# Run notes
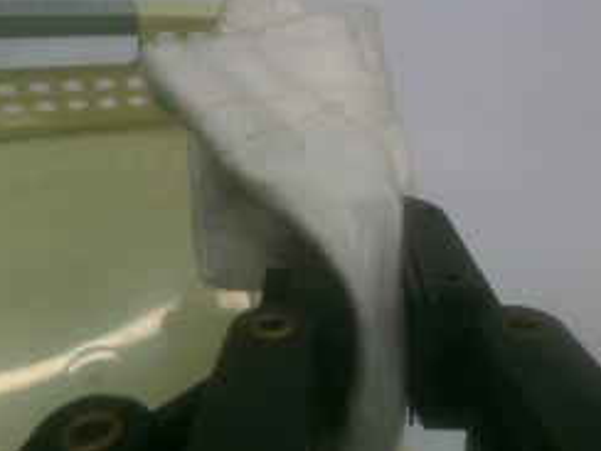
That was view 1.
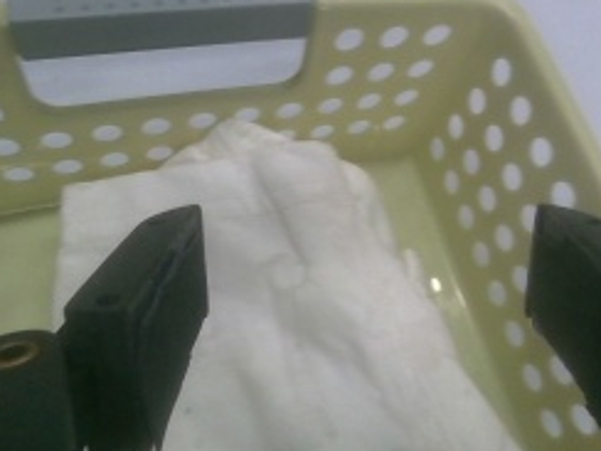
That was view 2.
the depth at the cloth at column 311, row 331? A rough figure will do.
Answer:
0.17 m
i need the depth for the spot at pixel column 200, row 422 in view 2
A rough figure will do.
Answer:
0.17 m
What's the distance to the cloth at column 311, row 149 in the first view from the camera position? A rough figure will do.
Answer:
0.09 m
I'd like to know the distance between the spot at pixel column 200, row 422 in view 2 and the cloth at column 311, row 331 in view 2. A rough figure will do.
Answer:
0.04 m
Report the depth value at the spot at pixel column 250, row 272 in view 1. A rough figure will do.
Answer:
0.11 m
